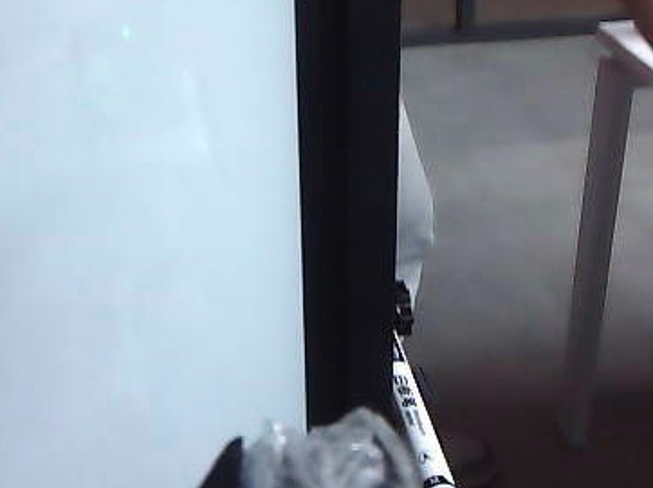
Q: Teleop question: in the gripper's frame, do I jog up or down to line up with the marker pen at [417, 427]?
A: Down.
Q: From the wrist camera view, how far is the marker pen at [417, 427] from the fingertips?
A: Roughly 28.1 centimeters.
